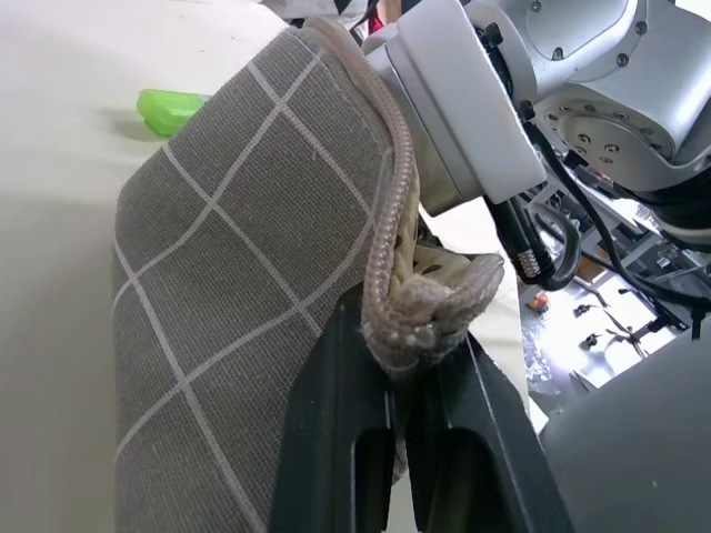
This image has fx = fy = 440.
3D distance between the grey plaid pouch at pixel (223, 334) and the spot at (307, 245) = 1.2 inches
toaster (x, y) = No toaster in view
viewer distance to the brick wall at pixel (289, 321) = Not in this picture
